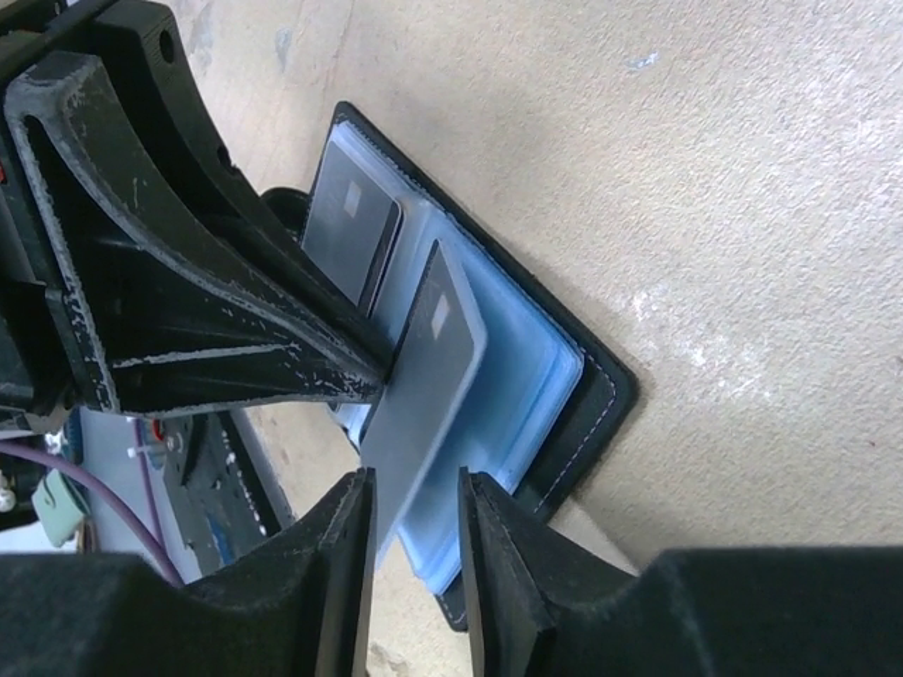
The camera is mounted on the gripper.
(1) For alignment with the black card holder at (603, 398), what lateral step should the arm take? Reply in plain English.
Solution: The side offset from the fingertips to the black card holder at (603, 398) works out to 0.043 metres right.
